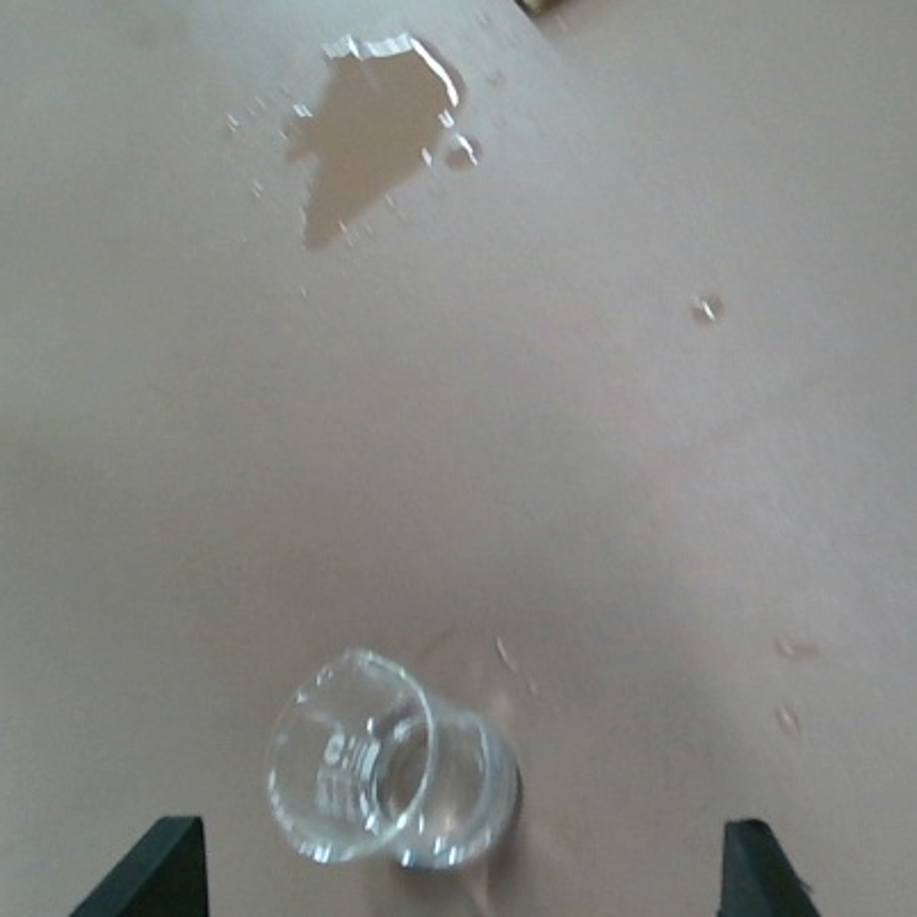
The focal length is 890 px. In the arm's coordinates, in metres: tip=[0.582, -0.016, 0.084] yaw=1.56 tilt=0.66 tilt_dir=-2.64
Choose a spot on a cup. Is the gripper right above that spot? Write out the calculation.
Cup: pixel (395, 772)
Spot straight below the gripper: (606, 871)
Gap right in the image ≈ -0.064 m
Gap up in the image ≈ 0.031 m
Image right, in the arm's axes = (cos(yaw), sin(yaw)) = (cos(1.56), sin(1.56)) = (0.011, 1.000)
Image up, in the arm's axes = (-sin(yaw), cos(yaw)) = (-1.000, 0.011)
Move = gap right · image right + gap up · image up = -0.064 · (0.011, 1.000) + 0.031 · (-1.000, 0.011) = (-0.032, -0.064) m
New position = tip + move = (0.582, -0.016) + (-0.032, -0.064) = (0.550, -0.080) m
Distance to move = √((-0.032)² + (-0.064)²) = 0.072 m
Lined up (within 0.02 m)? 0.072 ≥ 0.02, so no
